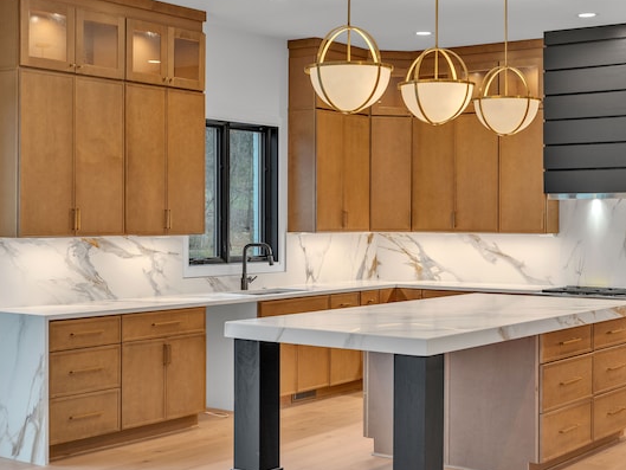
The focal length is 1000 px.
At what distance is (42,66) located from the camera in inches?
219

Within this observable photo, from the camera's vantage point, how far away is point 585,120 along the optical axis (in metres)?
7.10

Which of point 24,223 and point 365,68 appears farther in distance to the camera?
point 24,223

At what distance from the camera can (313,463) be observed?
213 inches

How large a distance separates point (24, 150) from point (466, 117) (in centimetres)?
364

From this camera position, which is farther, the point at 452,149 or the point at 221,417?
the point at 452,149

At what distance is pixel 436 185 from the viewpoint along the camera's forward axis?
797cm

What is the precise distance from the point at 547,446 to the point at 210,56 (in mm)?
3562

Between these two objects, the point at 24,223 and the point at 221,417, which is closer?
the point at 24,223

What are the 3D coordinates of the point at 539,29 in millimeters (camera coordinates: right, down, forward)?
(1602, -1460, 7046)

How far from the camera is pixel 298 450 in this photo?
18.7 feet

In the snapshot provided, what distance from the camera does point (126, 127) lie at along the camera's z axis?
6.06 meters

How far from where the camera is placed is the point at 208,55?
6944 millimetres

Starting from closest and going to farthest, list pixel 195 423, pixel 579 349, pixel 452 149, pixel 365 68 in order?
pixel 365 68, pixel 579 349, pixel 195 423, pixel 452 149

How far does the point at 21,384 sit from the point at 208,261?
195 cm

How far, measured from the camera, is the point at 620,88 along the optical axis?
6934 mm

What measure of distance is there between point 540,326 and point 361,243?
378cm

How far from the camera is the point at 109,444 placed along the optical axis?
577 cm

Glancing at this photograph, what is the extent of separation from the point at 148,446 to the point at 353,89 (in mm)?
2635

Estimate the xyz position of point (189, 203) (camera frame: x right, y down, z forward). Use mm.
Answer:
(-801, -208, 6512)

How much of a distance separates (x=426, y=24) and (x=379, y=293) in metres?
2.09

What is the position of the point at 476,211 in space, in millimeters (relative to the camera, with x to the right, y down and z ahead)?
(1275, -185, 7767)

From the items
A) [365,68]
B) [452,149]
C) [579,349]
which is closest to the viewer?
[365,68]
